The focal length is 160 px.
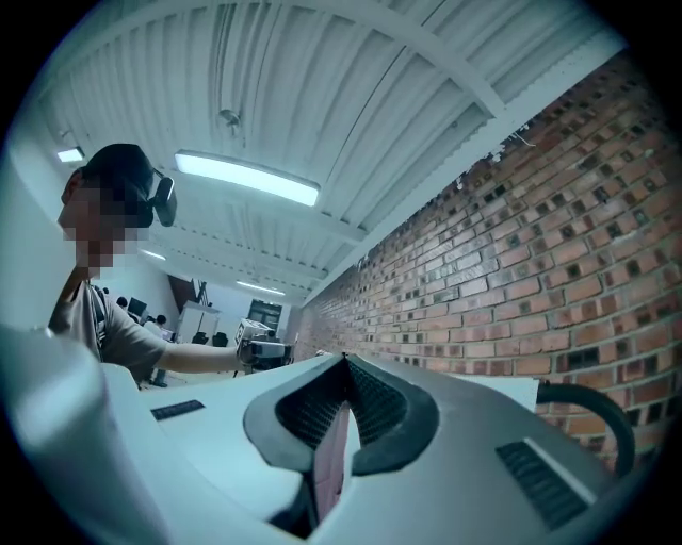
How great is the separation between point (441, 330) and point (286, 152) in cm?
165.8

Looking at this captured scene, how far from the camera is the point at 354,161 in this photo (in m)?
1.176

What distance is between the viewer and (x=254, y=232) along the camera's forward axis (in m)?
2.308

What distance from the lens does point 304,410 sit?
0.211ft

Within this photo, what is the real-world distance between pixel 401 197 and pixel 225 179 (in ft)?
4.956

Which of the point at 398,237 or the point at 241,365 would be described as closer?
the point at 241,365

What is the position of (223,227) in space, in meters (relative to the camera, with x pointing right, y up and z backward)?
(-1.936, 0.759, -2.224)

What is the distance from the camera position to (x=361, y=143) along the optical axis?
3.363ft

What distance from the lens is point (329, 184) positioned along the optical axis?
1.425 meters

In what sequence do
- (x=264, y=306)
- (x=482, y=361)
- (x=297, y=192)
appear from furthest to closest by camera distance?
(x=264, y=306) > (x=297, y=192) > (x=482, y=361)

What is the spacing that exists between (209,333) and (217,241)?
338.8 cm

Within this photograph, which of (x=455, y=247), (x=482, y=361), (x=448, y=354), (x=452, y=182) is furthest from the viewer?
(x=452, y=182)

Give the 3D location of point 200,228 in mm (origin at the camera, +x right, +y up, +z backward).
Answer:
(-2547, 821, -2301)

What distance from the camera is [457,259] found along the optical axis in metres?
0.639

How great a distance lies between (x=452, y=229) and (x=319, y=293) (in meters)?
2.662

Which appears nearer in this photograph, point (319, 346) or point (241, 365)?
point (241, 365)

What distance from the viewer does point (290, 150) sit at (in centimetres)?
112.4

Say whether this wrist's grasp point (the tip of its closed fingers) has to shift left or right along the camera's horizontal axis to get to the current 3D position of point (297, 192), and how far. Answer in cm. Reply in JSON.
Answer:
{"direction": "left", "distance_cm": 30.4}

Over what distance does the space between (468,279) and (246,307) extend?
232.09 inches

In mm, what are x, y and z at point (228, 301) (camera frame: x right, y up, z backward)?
(-3899, -962, -4827)

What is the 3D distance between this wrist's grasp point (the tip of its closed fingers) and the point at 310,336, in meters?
2.930

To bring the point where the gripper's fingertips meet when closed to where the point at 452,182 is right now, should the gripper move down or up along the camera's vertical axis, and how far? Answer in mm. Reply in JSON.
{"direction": "up", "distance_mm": 578}

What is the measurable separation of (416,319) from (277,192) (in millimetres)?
1214

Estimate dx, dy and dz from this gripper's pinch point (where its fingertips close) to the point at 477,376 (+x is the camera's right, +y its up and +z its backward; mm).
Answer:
(480, -306, -299)

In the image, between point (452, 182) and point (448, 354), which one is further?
point (452, 182)

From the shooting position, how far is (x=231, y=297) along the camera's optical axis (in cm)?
490.4

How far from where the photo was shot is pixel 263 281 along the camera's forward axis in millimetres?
4142
